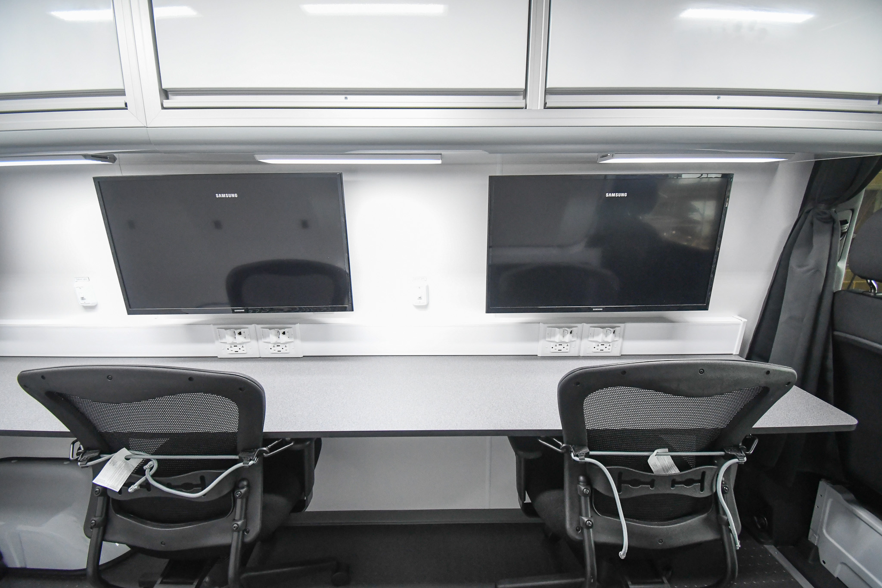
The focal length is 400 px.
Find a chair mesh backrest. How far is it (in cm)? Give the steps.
Pixel: (168, 427)
Edges: (63, 396), (236, 437)
Span in pixels = √((236 - 63)² + (437 - 396)²) = 178 px
True span ≈ 34.9 cm
Distance from the camera = focal length · true span / span in pixels = 400 · 34.9 / 178 = 78.4 cm
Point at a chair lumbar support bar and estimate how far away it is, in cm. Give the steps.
Pixel: (585, 488)
Edges: (579, 483), (746, 460)
Span in pixels = √((746 - 579)² + (483 - 460)²) = 169 px
True span ≈ 33.8 cm
Distance from the camera = focal length · true span / span in pixels = 400 · 33.8 / 169 = 80.0 cm
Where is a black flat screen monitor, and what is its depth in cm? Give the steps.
Pixel: (228, 242)
Edges: (107, 234), (347, 250)
Span in pixels = √((347 - 107)² + (250 - 234)²) = 241 px
True span ≈ 65.0 cm
Distance from the camera = focal length · true span / span in pixels = 400 · 65.0 / 241 = 107.9 cm
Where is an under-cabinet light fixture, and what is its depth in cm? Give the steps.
Pixel: (687, 159)
Edges: (597, 157), (787, 157)
Span in pixels = 787 - 597 = 190 px
True span ≈ 46.5 cm
Distance from the camera = focal length · true span / span in pixels = 400 · 46.5 / 190 = 97.9 cm
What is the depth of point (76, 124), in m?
0.878
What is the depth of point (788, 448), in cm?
113.6
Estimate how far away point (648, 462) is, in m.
0.797
